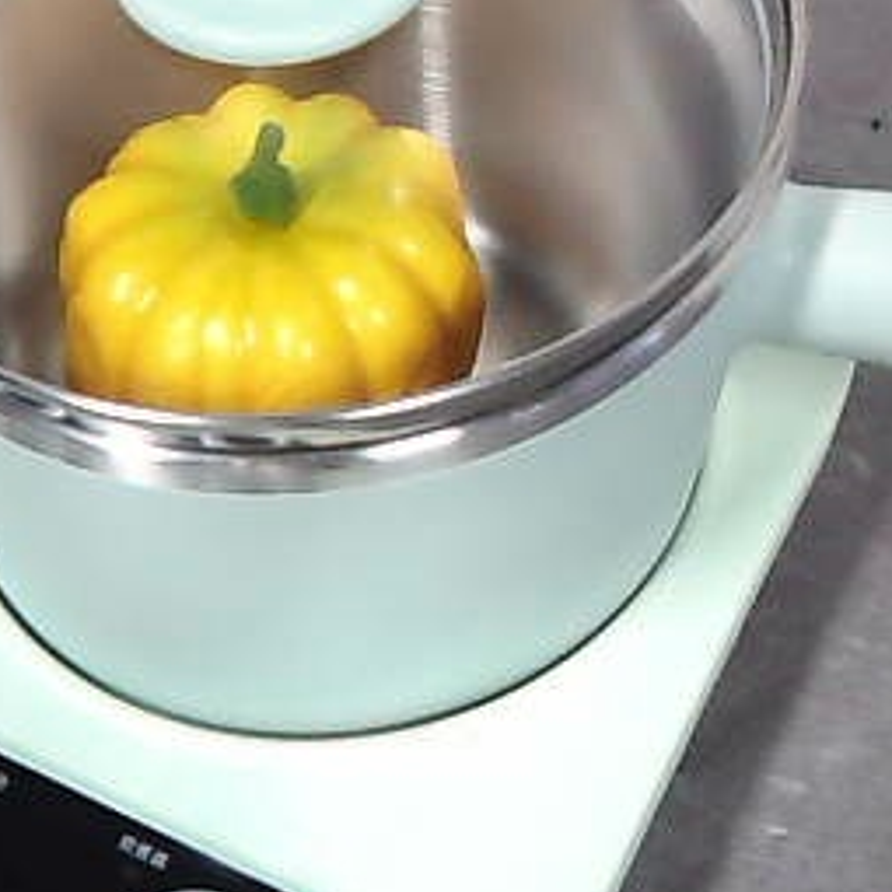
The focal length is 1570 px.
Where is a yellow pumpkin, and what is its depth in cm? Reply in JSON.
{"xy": [267, 260], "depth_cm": 27.9}
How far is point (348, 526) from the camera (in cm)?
22.9
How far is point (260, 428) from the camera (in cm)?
21.3
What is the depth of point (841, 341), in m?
0.259
